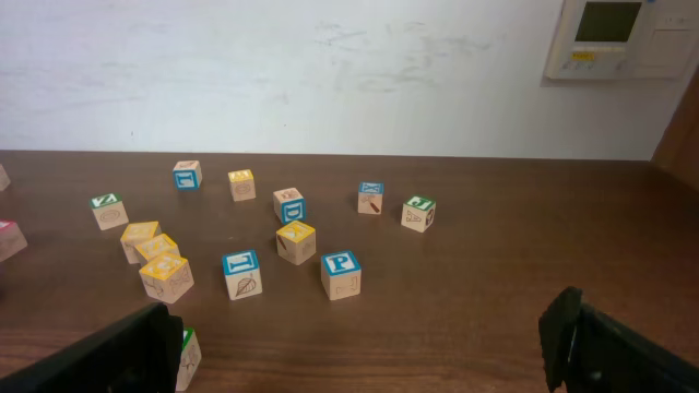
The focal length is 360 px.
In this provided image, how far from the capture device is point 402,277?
0.358 metres

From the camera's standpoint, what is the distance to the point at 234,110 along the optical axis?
592 millimetres

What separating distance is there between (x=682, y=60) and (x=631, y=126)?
11.2 centimetres

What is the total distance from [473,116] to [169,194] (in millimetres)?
495

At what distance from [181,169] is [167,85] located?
169 millimetres

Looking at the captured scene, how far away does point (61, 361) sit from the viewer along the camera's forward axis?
61mm

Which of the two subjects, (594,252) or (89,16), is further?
(89,16)

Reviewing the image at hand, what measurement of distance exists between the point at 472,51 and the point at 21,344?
632 millimetres

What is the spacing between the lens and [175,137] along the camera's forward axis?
61.3cm

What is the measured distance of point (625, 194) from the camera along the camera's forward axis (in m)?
0.526

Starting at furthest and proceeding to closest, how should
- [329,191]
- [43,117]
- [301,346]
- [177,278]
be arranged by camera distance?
1. [43,117]
2. [329,191]
3. [177,278]
4. [301,346]

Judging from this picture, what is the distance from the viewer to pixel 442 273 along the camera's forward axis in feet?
1.202

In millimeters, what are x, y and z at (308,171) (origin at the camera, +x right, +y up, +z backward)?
(-61, 37, -570)

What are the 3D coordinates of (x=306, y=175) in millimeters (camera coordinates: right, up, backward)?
(-63, 31, -558)

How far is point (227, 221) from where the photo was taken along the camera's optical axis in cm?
44.1

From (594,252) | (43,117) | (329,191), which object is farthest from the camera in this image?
(43,117)

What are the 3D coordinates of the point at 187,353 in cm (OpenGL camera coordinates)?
(-11.4, -11.4, -25.3)

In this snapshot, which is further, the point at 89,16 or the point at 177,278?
the point at 89,16

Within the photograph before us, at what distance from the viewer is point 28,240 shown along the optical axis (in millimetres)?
398

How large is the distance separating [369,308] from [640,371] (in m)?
0.270

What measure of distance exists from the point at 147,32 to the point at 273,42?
189 mm

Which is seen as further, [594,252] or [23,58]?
[23,58]

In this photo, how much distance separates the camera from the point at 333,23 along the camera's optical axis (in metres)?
0.528
